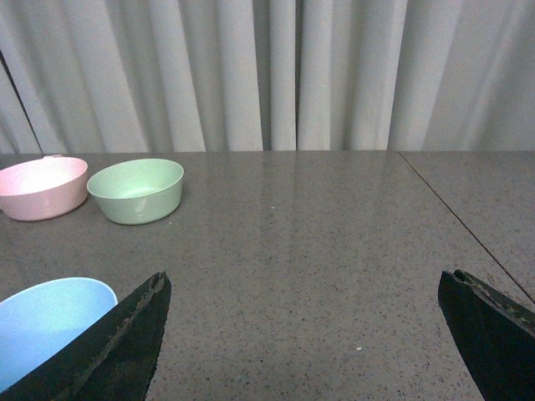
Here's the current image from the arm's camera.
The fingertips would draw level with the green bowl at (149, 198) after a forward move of 265 mm.
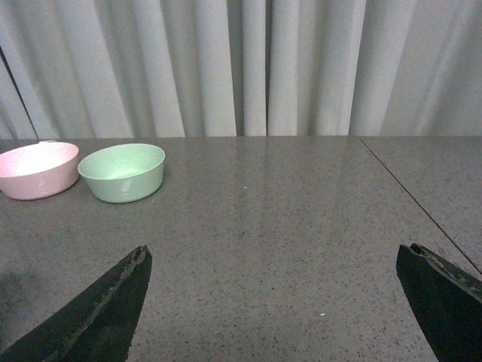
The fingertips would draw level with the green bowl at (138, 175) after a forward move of 269 mm.
